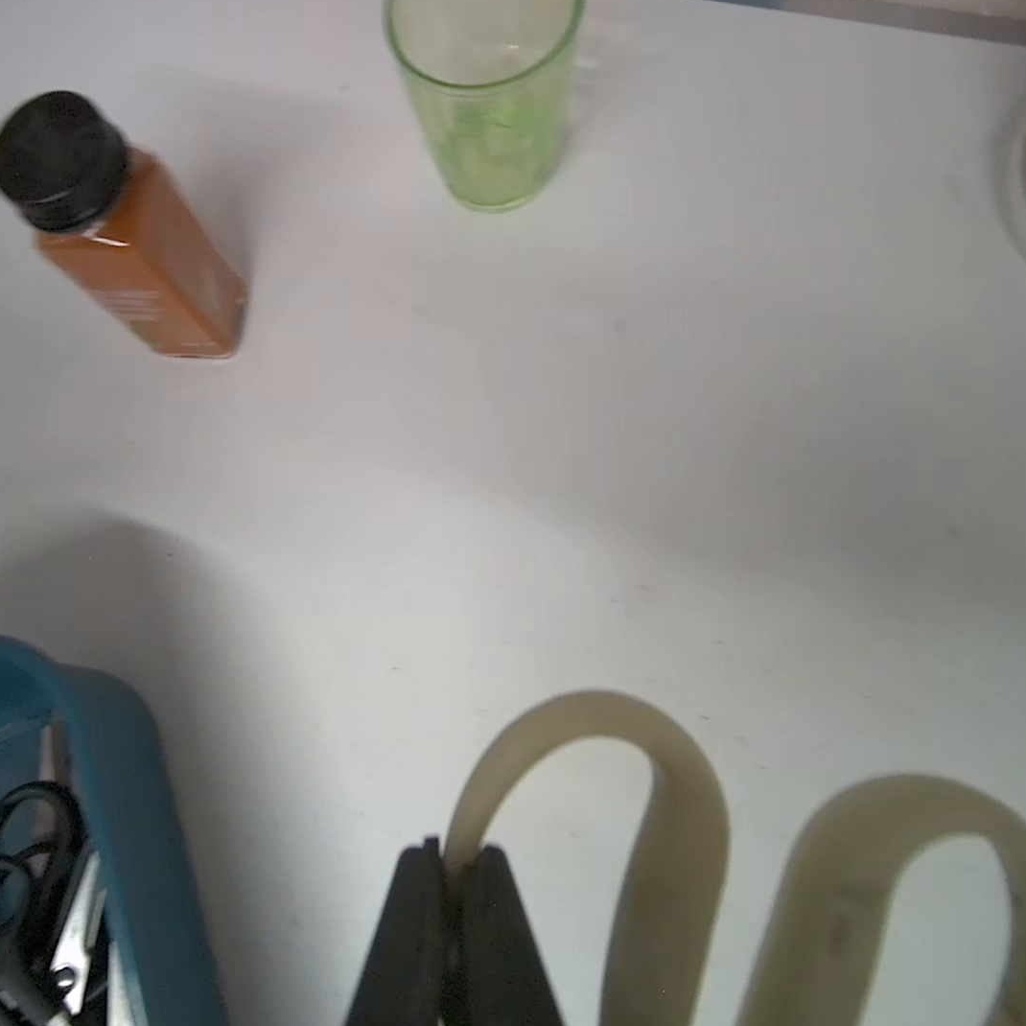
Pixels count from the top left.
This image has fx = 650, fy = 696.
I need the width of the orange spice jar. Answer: The span of the orange spice jar from edge to edge is 0.05 metres.
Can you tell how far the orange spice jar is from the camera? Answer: Looking through the camera, the orange spice jar is about 0.22 metres away.
